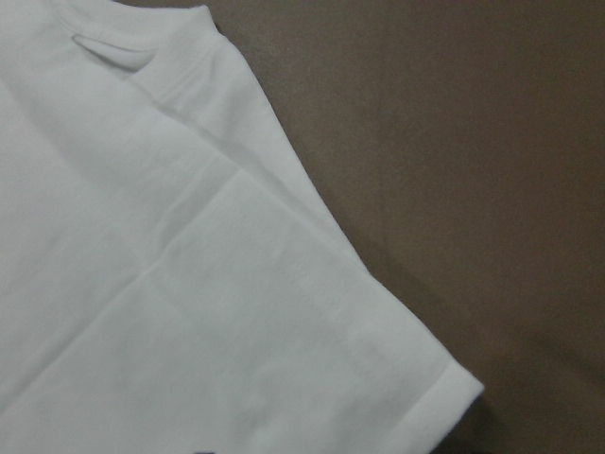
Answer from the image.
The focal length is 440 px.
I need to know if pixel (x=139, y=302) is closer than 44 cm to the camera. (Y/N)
Y

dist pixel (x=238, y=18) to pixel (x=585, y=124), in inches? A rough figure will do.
6 in

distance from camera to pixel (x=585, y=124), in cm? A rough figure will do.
16 cm

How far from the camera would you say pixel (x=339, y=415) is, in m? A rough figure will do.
0.15 m

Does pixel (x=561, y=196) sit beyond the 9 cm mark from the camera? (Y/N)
Y

